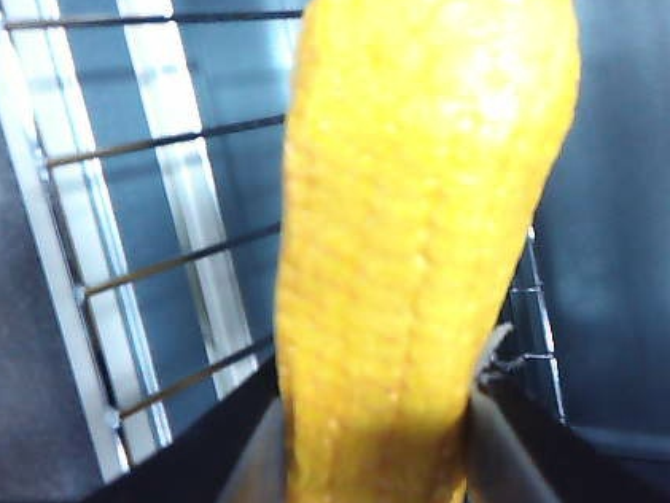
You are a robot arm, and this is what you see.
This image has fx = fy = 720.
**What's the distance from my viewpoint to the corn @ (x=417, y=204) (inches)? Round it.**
about 3 in

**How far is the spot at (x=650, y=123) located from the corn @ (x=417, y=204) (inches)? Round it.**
about 9 in

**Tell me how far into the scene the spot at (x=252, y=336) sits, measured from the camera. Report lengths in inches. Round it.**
about 10 in

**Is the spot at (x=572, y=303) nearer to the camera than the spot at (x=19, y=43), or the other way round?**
the spot at (x=19, y=43)

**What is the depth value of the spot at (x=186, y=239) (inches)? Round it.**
about 9 in

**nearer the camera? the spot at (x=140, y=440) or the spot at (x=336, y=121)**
the spot at (x=336, y=121)

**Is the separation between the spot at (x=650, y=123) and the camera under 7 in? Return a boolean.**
false

